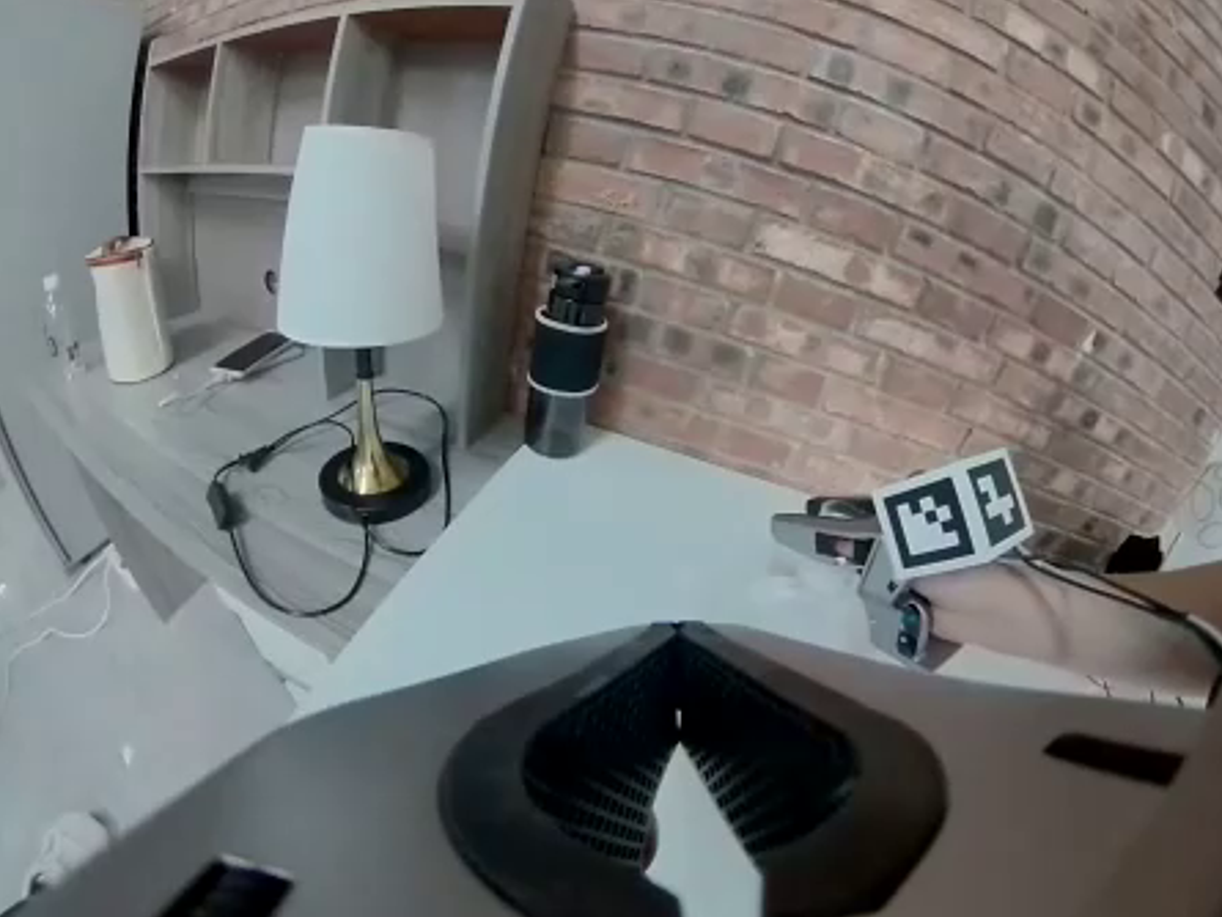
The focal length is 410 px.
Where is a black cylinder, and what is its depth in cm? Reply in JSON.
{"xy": [572, 319], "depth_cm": 46.5}
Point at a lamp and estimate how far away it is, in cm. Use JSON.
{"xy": [363, 245], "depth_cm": 26.7}
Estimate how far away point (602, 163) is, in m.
0.489
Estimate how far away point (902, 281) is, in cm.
49.8
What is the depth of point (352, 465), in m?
0.400
